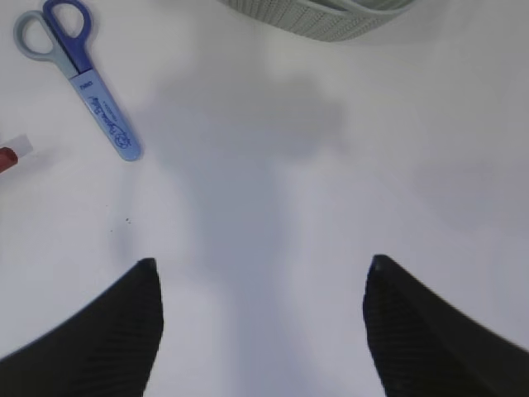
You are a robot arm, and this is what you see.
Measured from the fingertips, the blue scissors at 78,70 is 9 in away.
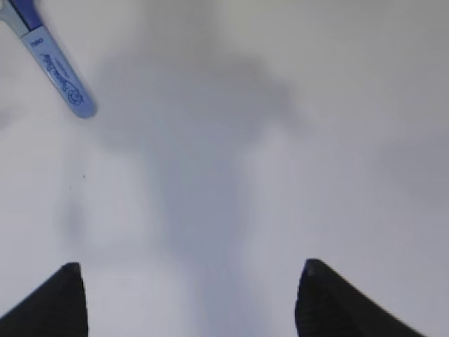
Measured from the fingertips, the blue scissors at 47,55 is 9 in away.
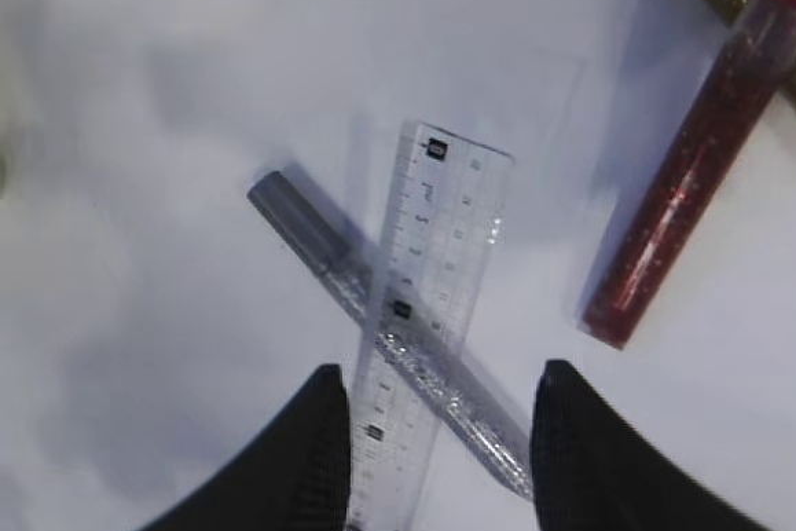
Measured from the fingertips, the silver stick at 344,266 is 4 in away.
